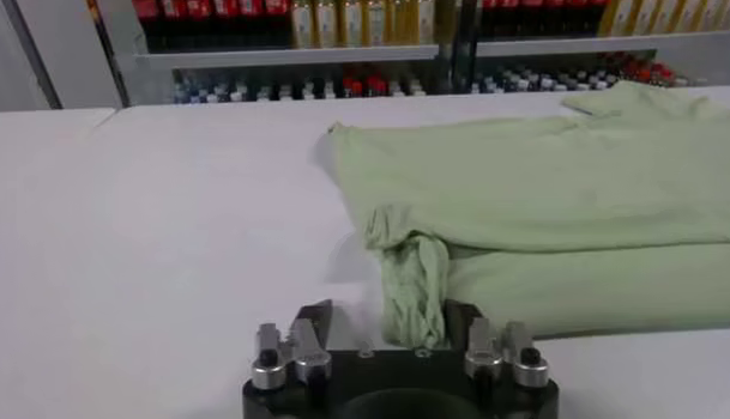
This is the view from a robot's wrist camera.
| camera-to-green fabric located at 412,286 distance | 246mm. |
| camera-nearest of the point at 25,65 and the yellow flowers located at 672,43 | Not in view. |
